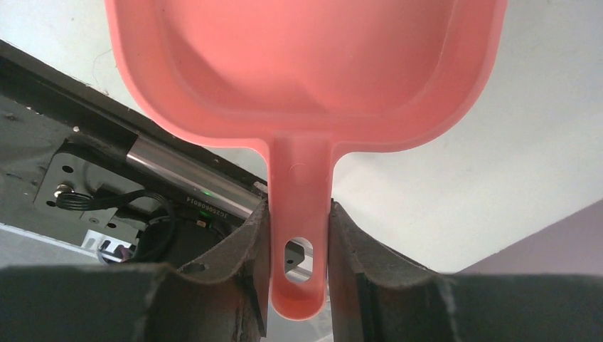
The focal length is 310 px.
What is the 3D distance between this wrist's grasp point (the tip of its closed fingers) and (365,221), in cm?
13.0

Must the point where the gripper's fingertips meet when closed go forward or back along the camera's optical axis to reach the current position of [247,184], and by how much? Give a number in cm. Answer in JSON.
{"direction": "forward", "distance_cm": 8.4}

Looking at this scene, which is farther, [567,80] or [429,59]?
[567,80]

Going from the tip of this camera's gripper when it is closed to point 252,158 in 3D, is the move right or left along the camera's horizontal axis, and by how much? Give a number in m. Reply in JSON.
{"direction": "left", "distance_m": 0.033}

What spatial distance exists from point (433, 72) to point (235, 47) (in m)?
0.09

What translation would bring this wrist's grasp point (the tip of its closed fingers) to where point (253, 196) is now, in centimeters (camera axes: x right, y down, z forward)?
(-3.7, 0.2, 8.6)

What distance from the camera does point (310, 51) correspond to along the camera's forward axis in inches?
5.23

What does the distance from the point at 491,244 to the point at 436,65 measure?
240 mm

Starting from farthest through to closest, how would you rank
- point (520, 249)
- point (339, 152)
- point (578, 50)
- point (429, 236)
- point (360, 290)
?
1. point (520, 249)
2. point (429, 236)
3. point (578, 50)
4. point (339, 152)
5. point (360, 290)

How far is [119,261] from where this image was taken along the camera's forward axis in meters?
0.28

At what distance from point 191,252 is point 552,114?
0.844 feet

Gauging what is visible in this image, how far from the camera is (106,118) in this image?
0.19m

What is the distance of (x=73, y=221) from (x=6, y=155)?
0.06 m

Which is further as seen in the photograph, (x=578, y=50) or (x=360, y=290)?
(x=578, y=50)

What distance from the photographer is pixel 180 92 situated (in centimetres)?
12.8

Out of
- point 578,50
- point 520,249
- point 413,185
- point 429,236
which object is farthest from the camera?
point 520,249

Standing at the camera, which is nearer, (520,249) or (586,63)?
(586,63)

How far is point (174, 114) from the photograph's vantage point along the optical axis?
11.9 centimetres

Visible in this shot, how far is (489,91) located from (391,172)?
0.08 meters

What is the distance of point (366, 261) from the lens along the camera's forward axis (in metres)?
0.08

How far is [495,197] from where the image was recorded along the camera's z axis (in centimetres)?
25.3

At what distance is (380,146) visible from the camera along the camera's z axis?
0.393 feet

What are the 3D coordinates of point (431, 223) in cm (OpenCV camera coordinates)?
(11.3, 4.6, 27.0)

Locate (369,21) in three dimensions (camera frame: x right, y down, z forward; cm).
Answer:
(2.8, -6.3, 12.9)

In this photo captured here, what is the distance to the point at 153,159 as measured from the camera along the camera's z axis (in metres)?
0.21

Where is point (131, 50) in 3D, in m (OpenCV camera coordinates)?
(-0.062, -0.044, 0.109)

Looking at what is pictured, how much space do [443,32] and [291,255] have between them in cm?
21.3
